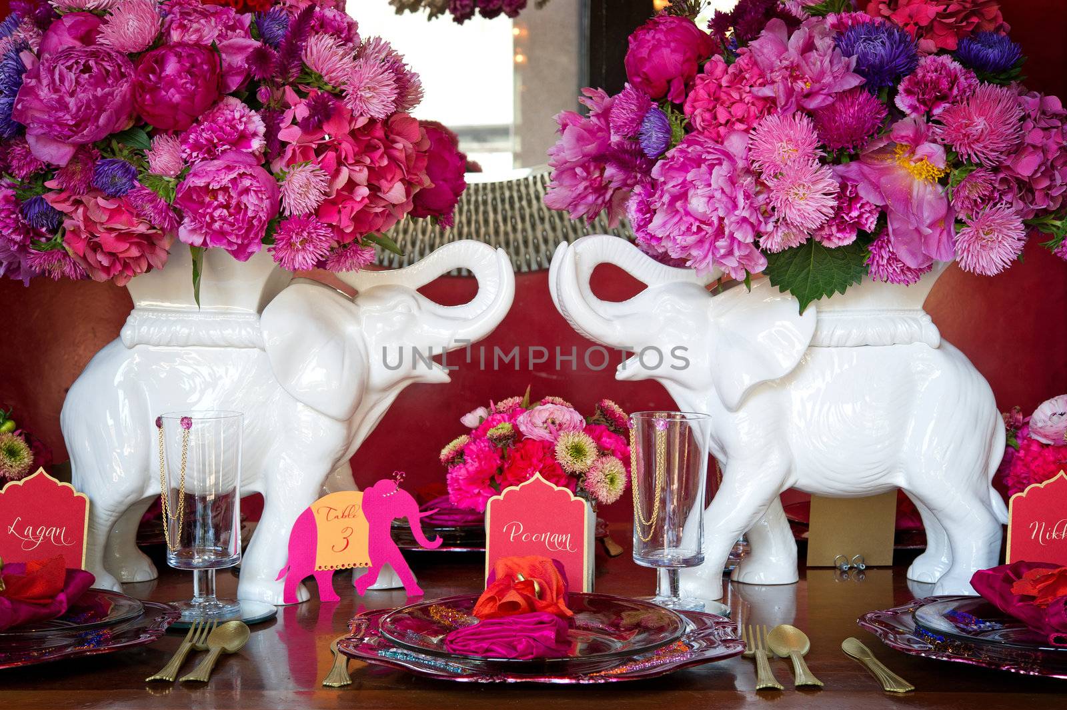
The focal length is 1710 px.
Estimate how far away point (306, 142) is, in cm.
152.4
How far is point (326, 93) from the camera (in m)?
1.528
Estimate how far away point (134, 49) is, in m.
1.512
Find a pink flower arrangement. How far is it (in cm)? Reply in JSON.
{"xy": [539, 450], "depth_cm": 172.1}
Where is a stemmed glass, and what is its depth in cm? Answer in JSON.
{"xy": [201, 501], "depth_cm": 149.0}
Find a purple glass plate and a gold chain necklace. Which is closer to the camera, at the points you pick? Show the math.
Purple glass plate: at (635, 667), depth ≈ 133.7 cm
Gold chain necklace: at (181, 484), depth ≈ 149.1 cm
Depths: 133.7 < 149.1
Closer to the camera: purple glass plate
